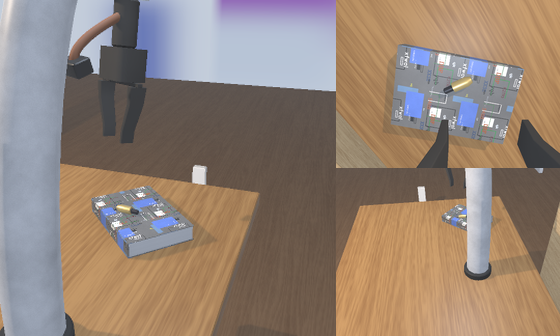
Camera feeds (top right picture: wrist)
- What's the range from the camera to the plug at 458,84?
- 25 centimetres.
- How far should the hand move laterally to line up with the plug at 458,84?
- Left by 2 centimetres.
